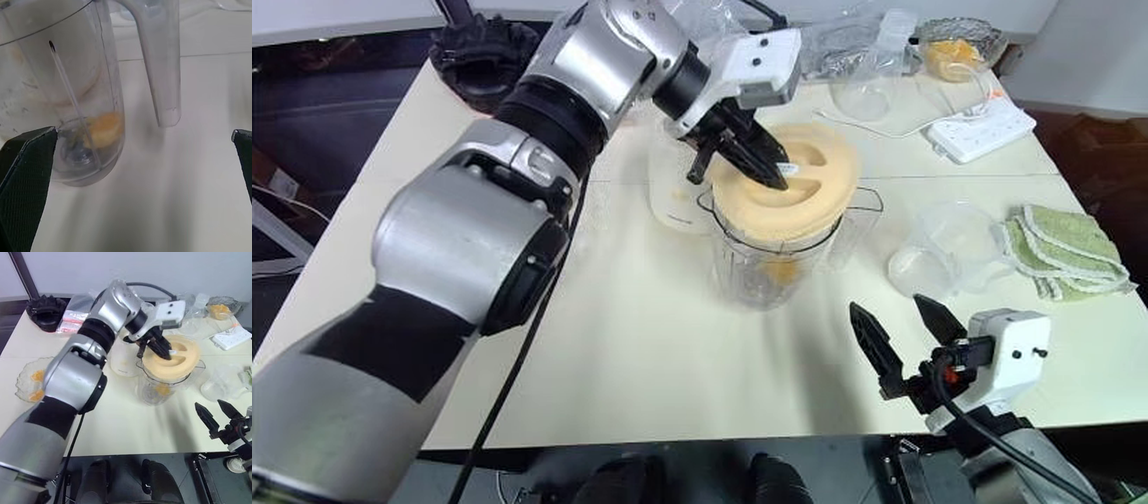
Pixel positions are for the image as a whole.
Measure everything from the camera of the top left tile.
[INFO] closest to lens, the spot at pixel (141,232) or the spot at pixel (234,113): The spot at pixel (141,232)
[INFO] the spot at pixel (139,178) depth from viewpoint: 23.9 cm
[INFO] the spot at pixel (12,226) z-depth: 6.3 cm
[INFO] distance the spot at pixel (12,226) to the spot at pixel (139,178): 18.2 cm
